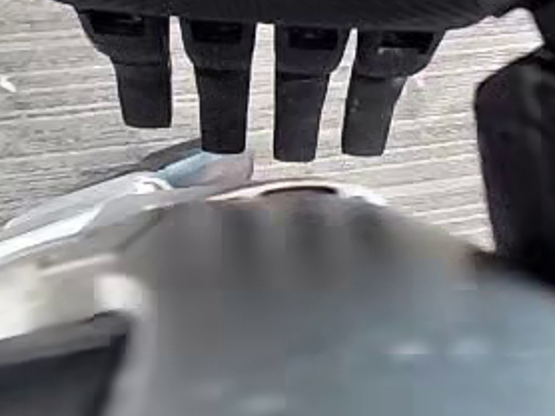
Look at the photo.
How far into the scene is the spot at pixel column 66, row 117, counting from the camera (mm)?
Close to 680 mm.

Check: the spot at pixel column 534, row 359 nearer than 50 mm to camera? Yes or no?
No

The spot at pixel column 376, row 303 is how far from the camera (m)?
Roughly 0.086 m.

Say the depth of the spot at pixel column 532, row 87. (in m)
Its depth is about 0.070 m.

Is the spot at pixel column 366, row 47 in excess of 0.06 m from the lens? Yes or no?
Yes

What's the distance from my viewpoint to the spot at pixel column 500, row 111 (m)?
I'd estimate 0.087 m.

